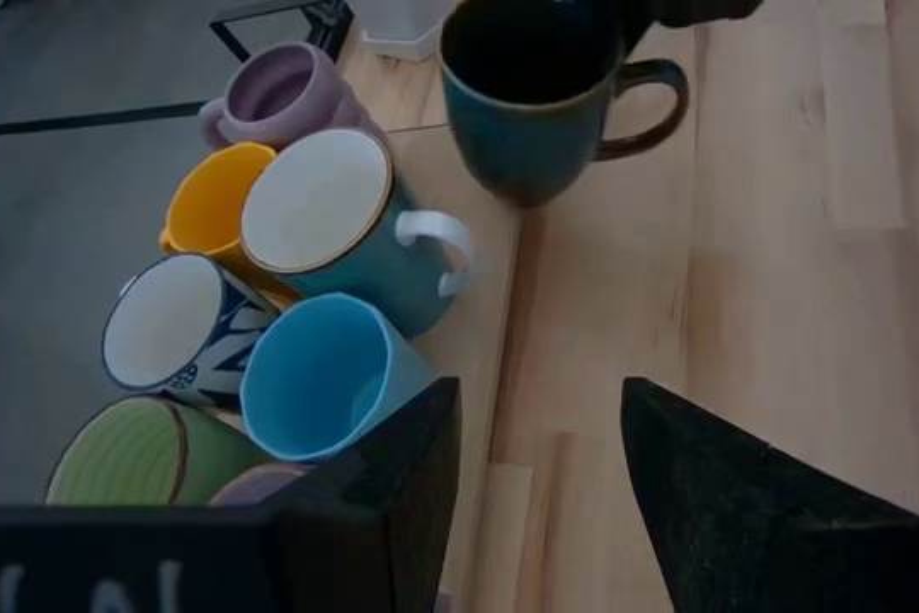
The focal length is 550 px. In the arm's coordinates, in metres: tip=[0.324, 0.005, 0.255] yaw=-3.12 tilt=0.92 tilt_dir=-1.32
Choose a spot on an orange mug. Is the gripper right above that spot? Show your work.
Orange mug: at (216, 189)
Spot straight below the gripper: (644, 560)
Offset right in the picture ≈ -0.249 m
Offset up in the picture ≈ 0.226 m
Picture right, in the arm's axes = (cos(yaw), sin(yaw)) = (cos(-3.12), sin(-3.12)) = (-1.000, -0.022)
Picture up, in the arm's axes = (-sin(yaw), cos(yaw)) = (0.022, -1.000)
Move = offset right × picture right + offset up × picture up = -0.249 × (-1.000, -0.022) + 0.226 × (0.022, -1.000) = (0.254, -0.221) m
New position = tip + move = (0.324, 0.005) + (0.254, -0.221) = (0.578, -0.216) m
Distance to move = √(0.254² + (-0.221)²) = 0.337 m
Lined up (within 0.02 m)? 0.337 ≥ 0.02, so no
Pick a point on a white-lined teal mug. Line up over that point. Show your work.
White-lined teal mug: at (336, 211)
Spot straight below the gripper: (644, 560)
Offset right in the picture ≈ -0.127 m
Offset up in the picture ≈ 0.154 m
Picture right, in the arm's axes = (cos(yaw), sin(yaw)) = (cos(-3.12), sin(-3.12)) = (-1.000, -0.022)
Picture up, in the arm's axes = (-sin(yaw), cos(yaw)) = (0.022, -1.000)
Move = offset right × picture right + offset up × picture up = -0.127 × (-1.000, -0.022) + 0.154 × (0.022, -1.000) = (0.130, -0.151) m
New position = tip + move = (0.324, 0.005) + (0.130, -0.151) = (0.454, -0.146) m
Distance to move = √(0.130² + (-0.151)²) = 0.199 m
Lined up before moving (within 0.02 m)? 0.199 ≥ 0.02, so no
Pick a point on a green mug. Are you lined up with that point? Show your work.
Green mug: at (125, 450)
Spot straight below the gripper: (644, 560)
Offset right in the picture ≈ -0.241 m
Offset up in the picture ≈ 0.041 m
Picture right, in the arm's axes = (cos(yaw), sin(yaw)) = (cos(-3.12), sin(-3.12)) = (-1.000, -0.022)
Picture up, in the arm's axes = (-sin(yaw), cos(yaw)) = (0.022, -1.000)
Move = offset right × picture right + offset up × picture up = -0.241 × (-1.000, -0.022) + 0.041 × (0.022, -1.000) = (0.242, -0.036) m
New position = tip + move = (0.324, 0.005) + (0.242, -0.036) = (0.566, -0.031) m
Distance to move = √(0.242² + (-0.036)²) = 0.245 m
Lined up (within 0.02 m)? 0.245 ≥ 0.02, so no
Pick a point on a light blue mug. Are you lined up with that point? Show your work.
Light blue mug: at (319, 383)
Spot straight below the gripper: (644, 560)
Offset right in the picture ≈ -0.164 m
Offset up in the picture ≈ 0.087 m
Picture right, in the arm's axes = (cos(yaw), sin(yaw)) = (cos(-3.12), sin(-3.12)) = (-1.000, -0.022)
Picture up, in the arm's axes = (-sin(yaw), cos(yaw)) = (0.022, -1.000)
Move = offset right × picture right + offset up × picture up = -0.164 × (-1.000, -0.022) + 0.087 × (0.022, -1.000) = (0.166, -0.083) m
New position = tip + move = (0.324, 0.005) + (0.166, -0.083) = (0.490, -0.078) m
Distance to move = √(0.166² + (-0.083)²) = 0.186 m
Lined up (within 0.02 m)? 0.186 ≥ 0.02, so no
